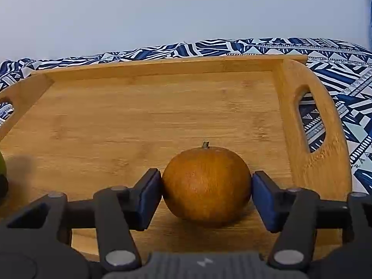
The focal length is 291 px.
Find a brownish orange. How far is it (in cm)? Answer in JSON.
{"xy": [207, 184], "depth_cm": 12.5}
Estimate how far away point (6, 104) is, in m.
0.357
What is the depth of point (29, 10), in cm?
49.8
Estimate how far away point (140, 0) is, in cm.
50.0
